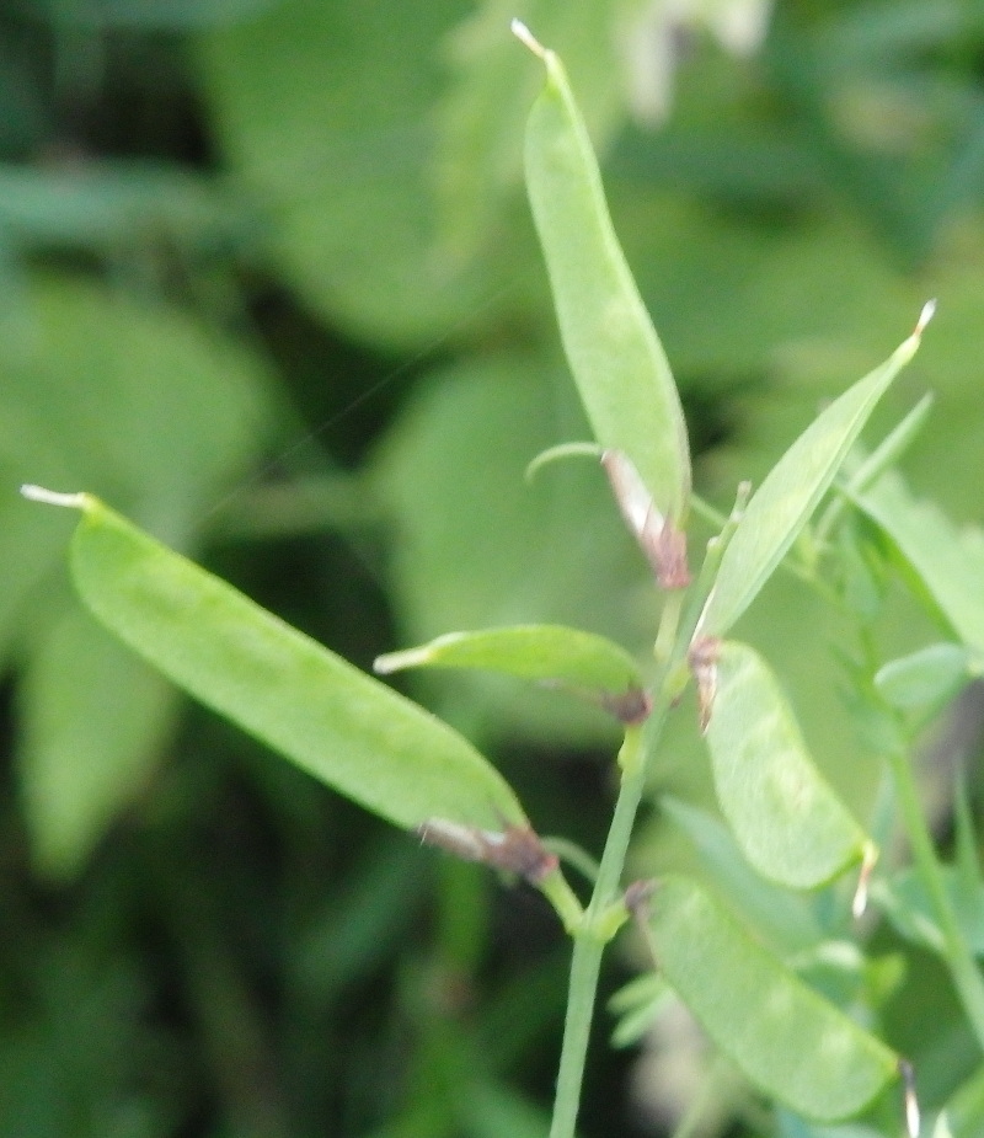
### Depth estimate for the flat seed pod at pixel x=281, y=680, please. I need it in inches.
5.7 inches

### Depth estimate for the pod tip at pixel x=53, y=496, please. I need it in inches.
5.8 inches

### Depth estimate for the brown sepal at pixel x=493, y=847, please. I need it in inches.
5.7 inches

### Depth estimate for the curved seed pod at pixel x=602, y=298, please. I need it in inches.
5.8 inches

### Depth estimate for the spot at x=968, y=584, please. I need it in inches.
6.7 inches

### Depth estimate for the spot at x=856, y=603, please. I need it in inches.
6.1 inches

